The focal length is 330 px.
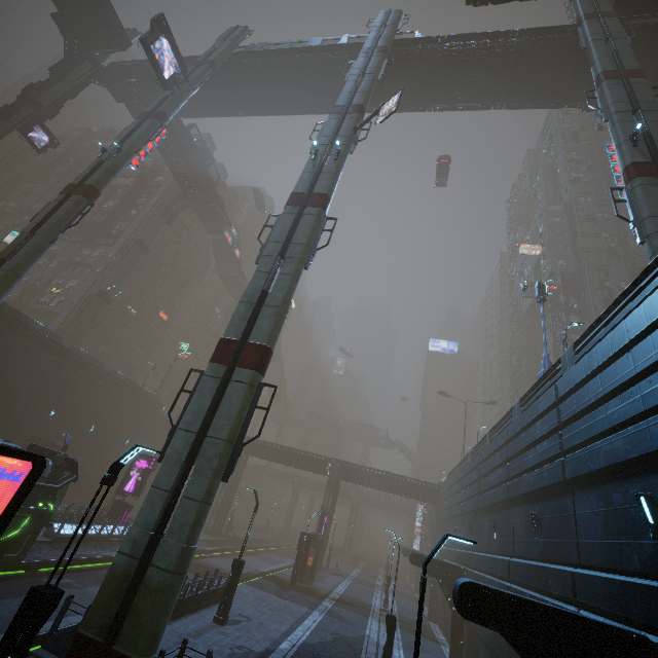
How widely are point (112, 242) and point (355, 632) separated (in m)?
55.3

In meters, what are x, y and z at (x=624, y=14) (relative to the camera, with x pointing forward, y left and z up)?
(24.38, -21.90, 23.27)

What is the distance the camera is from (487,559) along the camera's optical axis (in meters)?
17.5

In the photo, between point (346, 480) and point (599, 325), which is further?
point (346, 480)

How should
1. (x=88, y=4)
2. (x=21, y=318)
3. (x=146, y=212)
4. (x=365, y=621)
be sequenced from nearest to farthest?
(x=365, y=621)
(x=21, y=318)
(x=88, y=4)
(x=146, y=212)

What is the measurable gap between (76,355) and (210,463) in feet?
112

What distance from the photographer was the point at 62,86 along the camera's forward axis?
32.4 metres

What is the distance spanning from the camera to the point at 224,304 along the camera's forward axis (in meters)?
76.5

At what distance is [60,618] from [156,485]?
476cm

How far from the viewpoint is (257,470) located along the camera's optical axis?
77.3 m

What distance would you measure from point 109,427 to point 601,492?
4671 centimetres

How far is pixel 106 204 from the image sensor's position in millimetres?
52969

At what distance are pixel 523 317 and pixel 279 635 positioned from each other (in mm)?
55257

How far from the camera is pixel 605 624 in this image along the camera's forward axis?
6.75m

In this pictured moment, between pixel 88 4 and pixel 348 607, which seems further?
pixel 88 4

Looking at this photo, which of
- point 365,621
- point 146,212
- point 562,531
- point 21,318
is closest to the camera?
point 562,531

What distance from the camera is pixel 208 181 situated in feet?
157

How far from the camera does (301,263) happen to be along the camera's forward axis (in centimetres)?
1471

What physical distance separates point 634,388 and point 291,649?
17.3 m

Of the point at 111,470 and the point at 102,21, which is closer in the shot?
the point at 111,470

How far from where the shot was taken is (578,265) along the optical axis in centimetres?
4447

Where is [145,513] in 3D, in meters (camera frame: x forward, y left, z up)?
(9.92, 5.53, -5.57)

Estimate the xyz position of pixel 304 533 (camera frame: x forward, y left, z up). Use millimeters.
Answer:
(30438, 2235, -18881)
